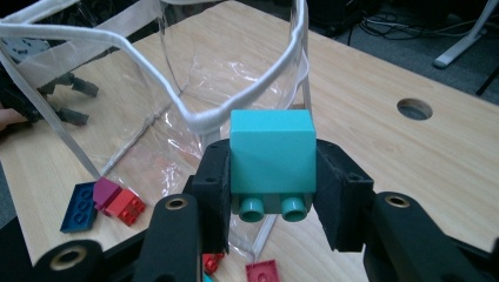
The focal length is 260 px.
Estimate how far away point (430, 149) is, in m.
0.341
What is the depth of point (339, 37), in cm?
170.8
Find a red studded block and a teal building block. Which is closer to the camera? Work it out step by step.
Red studded block: at (127, 207), depth ≈ 29.2 cm
Teal building block: at (272, 141), depth ≈ 9.5 cm
Compare the depths: 9.5 < 29.2
Closer to the camera: teal building block
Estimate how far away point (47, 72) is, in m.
0.243
